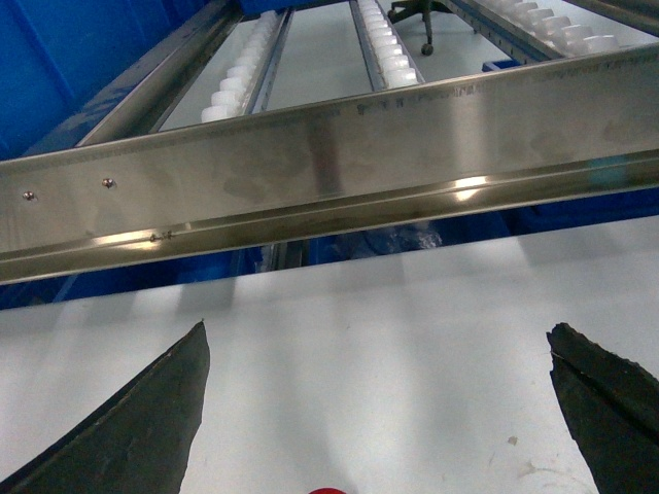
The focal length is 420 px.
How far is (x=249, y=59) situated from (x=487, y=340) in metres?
0.38

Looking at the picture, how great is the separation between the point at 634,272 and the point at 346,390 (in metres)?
0.25

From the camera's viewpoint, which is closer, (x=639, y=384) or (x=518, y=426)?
(x=639, y=384)

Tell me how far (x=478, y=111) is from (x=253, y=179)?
141mm

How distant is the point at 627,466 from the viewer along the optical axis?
0.08 meters

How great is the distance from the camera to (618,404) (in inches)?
3.00

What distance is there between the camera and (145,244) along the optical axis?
0.31m

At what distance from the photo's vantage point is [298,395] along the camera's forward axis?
310mm

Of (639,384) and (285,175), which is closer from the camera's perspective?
(639,384)

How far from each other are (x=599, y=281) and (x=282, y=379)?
0.871ft

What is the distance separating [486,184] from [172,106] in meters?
0.31

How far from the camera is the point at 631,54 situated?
0.715 feet

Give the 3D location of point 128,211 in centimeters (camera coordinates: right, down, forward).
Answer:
(-14.2, -3.1, 27.9)

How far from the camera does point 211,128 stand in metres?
0.24

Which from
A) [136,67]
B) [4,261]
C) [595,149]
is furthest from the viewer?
[136,67]

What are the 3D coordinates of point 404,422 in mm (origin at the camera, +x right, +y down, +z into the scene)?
(45, 115, 286)

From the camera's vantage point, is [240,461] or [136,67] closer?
[240,461]

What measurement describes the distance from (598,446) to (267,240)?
0.24m

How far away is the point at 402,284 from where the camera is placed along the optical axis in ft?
1.19

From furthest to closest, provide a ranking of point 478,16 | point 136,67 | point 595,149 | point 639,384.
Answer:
point 478,16
point 136,67
point 595,149
point 639,384

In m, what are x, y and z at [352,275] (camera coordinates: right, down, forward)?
(0.012, 0.017, 0.376)

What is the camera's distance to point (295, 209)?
291 mm

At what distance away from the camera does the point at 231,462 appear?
0.28 meters
